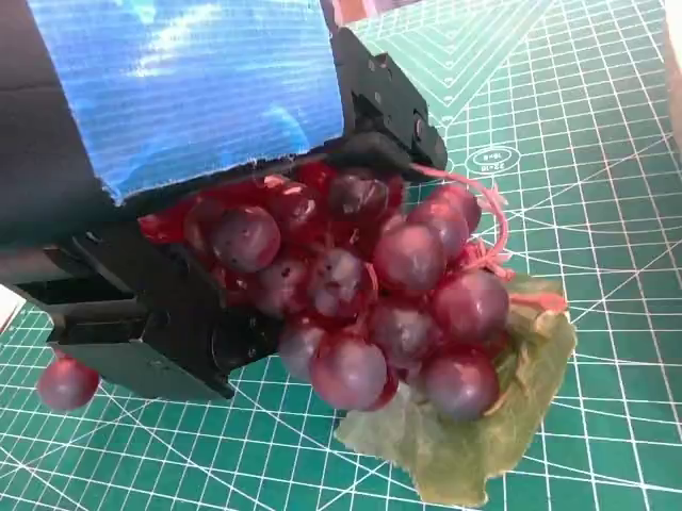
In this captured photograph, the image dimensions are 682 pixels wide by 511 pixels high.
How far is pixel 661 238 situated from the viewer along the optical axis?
120 mm

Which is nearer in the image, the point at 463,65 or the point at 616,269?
the point at 616,269

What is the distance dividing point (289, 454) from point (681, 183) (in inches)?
5.69

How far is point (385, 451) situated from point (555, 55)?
19.3 cm

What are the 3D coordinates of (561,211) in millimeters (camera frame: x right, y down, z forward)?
(74, -16, 138)

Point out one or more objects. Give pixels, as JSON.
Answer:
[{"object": "grapes", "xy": [374, 298]}]

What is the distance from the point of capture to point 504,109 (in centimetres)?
18.3

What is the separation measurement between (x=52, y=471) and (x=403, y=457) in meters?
0.122

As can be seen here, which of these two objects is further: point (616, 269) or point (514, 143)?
point (514, 143)

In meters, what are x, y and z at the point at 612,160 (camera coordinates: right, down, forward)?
(0.095, -0.034, 0.144)

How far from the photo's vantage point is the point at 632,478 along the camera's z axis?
88 millimetres

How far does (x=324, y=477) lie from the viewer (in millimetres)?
109

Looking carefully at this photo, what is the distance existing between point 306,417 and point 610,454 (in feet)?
0.249

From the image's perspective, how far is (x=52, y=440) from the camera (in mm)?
150

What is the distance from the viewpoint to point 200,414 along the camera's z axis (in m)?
0.135

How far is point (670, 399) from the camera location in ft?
0.310

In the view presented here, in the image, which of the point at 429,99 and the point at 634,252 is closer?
the point at 634,252

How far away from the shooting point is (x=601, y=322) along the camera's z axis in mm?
111
